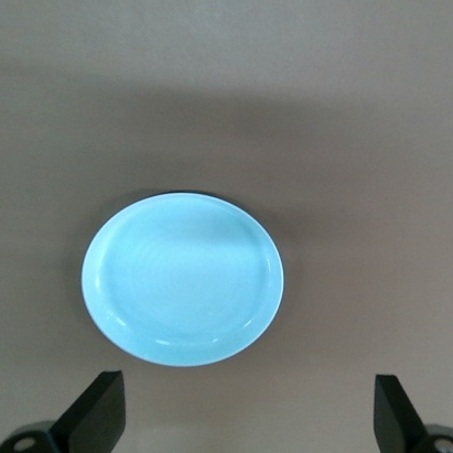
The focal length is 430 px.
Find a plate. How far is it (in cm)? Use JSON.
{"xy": [182, 278], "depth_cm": 41.9}
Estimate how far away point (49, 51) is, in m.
0.335
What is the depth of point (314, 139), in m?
0.390
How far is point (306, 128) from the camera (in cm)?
38.5
